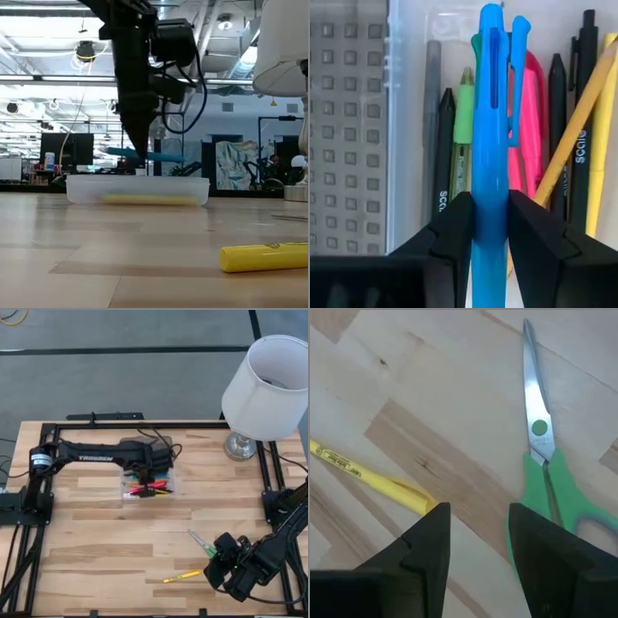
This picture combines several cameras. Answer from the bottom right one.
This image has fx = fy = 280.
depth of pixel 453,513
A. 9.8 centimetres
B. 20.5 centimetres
B
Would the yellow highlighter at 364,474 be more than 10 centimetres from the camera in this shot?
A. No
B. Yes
B
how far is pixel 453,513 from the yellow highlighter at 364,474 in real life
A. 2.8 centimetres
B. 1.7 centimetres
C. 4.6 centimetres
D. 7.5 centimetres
D
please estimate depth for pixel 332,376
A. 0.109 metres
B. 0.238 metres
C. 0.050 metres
B
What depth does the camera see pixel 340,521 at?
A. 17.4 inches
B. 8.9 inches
B
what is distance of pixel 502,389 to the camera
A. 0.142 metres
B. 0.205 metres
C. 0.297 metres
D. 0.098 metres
B
